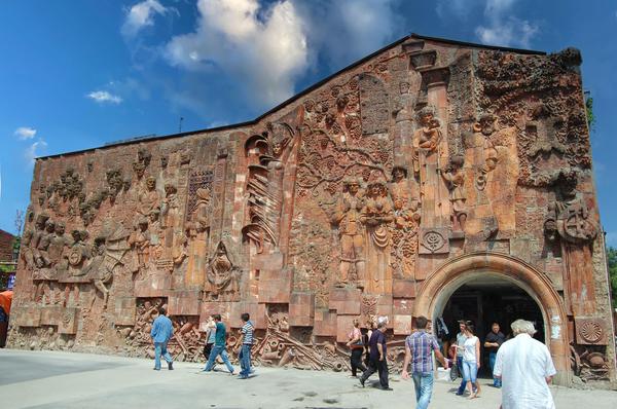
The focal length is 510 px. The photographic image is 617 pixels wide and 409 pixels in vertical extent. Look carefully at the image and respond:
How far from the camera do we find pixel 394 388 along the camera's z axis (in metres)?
9.66

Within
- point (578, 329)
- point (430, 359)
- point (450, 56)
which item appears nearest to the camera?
point (430, 359)

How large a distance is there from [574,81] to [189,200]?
10.9m

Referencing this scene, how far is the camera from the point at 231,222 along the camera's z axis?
48.9 feet

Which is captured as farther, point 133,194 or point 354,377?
point 133,194

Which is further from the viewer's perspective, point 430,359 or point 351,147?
point 351,147

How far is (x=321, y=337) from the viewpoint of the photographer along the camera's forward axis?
42.0ft

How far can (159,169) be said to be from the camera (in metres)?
17.0

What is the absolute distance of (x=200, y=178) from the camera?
16.0 m

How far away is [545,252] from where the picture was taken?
11133mm

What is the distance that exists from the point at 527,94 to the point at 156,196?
1125 centimetres

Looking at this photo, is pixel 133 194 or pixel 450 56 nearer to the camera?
pixel 450 56

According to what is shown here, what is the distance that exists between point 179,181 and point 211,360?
671 centimetres

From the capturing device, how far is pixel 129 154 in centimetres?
1777

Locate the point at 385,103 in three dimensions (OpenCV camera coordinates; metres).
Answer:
(2.04, -2.70, 13.71)

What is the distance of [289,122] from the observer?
49.4 feet

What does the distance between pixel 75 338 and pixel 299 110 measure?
33.5 ft

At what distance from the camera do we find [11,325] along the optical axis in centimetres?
1791

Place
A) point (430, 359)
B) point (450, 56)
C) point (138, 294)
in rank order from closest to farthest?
point (430, 359) < point (450, 56) < point (138, 294)

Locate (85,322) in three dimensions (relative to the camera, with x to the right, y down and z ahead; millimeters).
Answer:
(-7164, 3789, 16547)

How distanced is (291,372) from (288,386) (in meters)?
2.35

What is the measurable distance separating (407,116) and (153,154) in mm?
8731

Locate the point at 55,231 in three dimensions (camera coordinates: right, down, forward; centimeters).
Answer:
(-910, 98, 1847)
